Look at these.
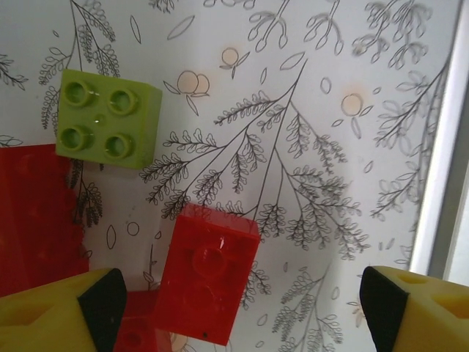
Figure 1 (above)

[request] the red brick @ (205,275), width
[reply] 3.2cm
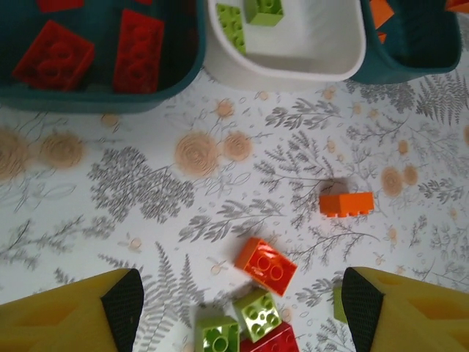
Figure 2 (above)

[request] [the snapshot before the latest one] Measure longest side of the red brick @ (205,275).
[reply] 5.0cm
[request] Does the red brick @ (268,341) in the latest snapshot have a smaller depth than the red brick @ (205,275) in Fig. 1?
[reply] Nope
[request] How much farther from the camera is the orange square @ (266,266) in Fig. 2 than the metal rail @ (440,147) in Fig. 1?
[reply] 12.9cm
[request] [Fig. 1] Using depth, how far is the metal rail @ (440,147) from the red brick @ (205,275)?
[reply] 11.3cm
